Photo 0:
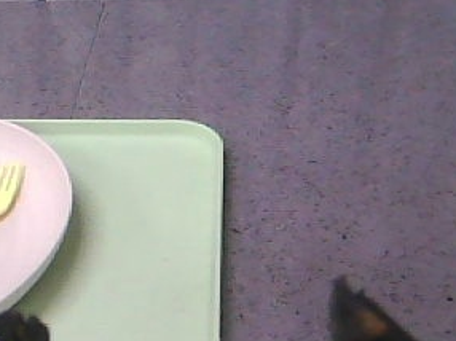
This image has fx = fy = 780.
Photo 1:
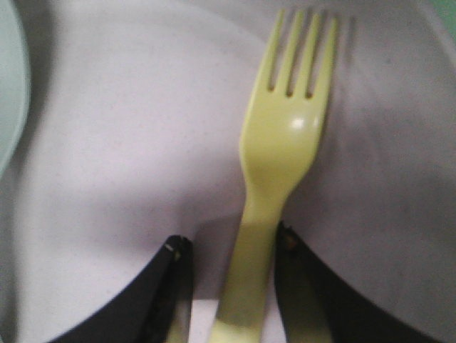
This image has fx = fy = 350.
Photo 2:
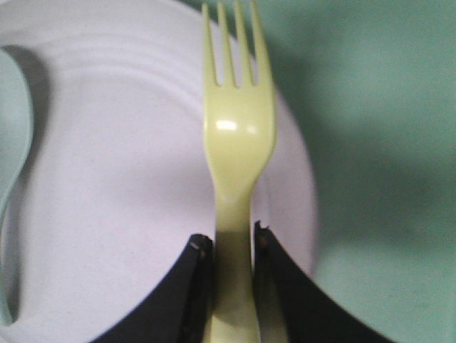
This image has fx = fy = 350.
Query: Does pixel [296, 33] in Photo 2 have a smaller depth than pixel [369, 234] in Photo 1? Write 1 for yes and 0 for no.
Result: 0
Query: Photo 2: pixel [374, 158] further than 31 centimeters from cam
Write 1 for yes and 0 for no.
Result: 0
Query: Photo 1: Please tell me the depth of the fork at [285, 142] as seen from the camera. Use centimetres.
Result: about 11.2 centimeters
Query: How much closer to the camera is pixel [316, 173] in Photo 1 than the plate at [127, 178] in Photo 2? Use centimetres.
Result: 6.8 centimeters
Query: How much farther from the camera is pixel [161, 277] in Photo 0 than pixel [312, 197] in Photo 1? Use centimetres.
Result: 31.9 centimeters
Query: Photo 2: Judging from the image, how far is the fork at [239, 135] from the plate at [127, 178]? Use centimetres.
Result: about 9.7 centimeters
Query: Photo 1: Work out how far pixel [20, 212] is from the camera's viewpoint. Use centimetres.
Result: about 13.2 centimeters
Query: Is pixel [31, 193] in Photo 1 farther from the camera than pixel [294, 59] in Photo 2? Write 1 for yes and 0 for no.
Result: 0
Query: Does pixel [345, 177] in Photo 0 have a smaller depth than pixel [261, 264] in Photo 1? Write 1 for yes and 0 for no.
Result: 0
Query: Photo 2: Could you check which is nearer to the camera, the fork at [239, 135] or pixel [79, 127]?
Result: the fork at [239, 135]
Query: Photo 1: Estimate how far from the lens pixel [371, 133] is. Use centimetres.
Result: about 11.7 centimeters
